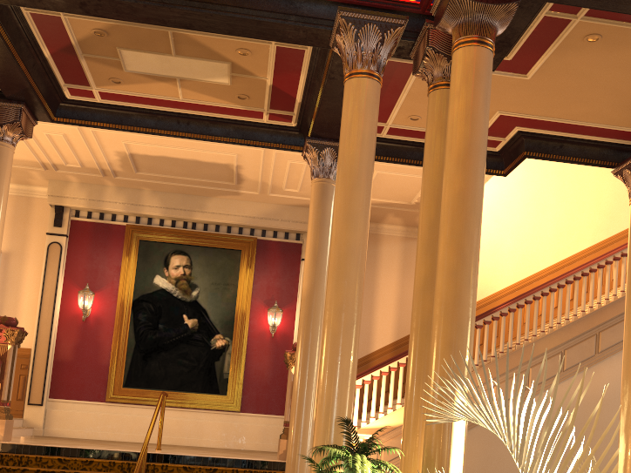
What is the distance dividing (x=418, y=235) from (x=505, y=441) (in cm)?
557

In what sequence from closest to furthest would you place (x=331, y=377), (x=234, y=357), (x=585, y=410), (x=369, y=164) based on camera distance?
1. (x=331, y=377)
2. (x=369, y=164)
3. (x=585, y=410)
4. (x=234, y=357)

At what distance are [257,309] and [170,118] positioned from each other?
202 inches

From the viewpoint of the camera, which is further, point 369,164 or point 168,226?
point 168,226

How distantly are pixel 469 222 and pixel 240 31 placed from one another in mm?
3252

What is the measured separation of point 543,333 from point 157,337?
7232 mm

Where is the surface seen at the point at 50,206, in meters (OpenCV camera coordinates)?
(-5.02, -0.54, 14.83)

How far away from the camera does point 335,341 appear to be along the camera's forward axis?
679cm

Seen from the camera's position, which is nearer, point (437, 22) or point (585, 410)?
point (437, 22)

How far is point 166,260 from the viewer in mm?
14965

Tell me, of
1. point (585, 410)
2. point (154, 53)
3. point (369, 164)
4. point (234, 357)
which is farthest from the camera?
point (234, 357)

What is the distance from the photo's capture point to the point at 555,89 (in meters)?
9.23

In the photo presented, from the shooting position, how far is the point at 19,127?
33.5ft

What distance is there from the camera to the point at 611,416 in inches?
454

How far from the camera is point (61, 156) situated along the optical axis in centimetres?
1338

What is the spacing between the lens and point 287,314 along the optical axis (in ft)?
49.1

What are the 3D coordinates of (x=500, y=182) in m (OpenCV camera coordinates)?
(3.93, -1.12, 16.36)

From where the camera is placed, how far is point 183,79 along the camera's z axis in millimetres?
9871

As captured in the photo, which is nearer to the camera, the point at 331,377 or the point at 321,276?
the point at 331,377

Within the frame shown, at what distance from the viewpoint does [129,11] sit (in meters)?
7.82

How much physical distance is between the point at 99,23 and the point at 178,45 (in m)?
0.86

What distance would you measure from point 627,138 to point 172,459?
7.60 metres

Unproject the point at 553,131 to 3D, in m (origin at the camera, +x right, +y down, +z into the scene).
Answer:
(3.18, -1.37, 10.38)
